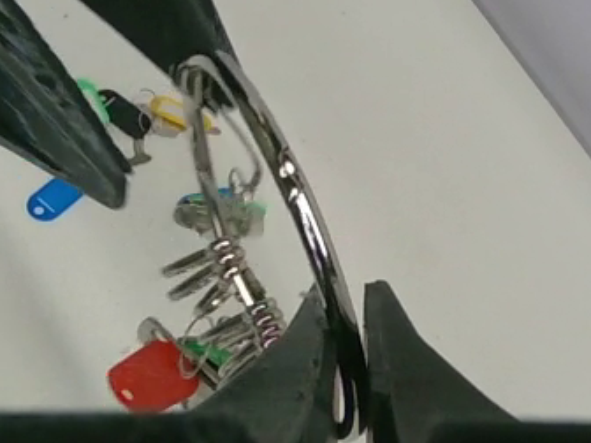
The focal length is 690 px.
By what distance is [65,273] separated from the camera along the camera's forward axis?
461 mm

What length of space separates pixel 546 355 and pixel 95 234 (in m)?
0.372

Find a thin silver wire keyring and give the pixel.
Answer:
[299,199]

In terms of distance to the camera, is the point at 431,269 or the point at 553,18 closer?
the point at 431,269

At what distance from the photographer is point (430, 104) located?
2.138 ft

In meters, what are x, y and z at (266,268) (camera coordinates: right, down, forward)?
(-0.020, 0.034, 0.512)

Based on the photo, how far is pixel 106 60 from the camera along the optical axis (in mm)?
547

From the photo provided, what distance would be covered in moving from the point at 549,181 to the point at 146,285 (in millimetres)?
408

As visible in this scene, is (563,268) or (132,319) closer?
(132,319)

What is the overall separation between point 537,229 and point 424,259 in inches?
5.38

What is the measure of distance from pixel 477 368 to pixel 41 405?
31.6 cm

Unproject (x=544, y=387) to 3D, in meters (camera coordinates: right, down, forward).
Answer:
(0.205, 0.137, 0.547)

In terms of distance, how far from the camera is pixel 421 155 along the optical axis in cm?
61.8

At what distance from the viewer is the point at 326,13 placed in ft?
2.160

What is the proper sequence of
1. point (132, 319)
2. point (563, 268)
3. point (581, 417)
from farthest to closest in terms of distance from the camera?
1. point (563, 268)
2. point (581, 417)
3. point (132, 319)

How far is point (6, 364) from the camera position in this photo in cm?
42.4

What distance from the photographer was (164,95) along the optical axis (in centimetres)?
55.0

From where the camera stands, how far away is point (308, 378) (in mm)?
91
